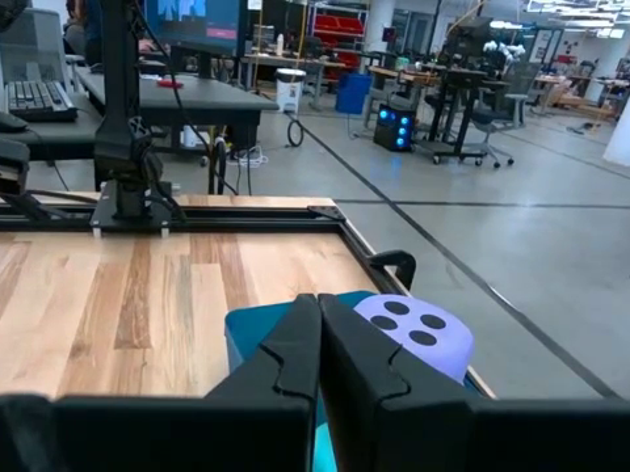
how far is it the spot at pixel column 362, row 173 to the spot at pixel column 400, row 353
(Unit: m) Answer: 4.10 metres.
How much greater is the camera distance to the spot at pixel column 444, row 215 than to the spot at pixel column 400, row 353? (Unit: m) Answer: 3.31 metres.
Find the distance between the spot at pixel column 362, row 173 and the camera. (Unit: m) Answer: 4.10 metres.
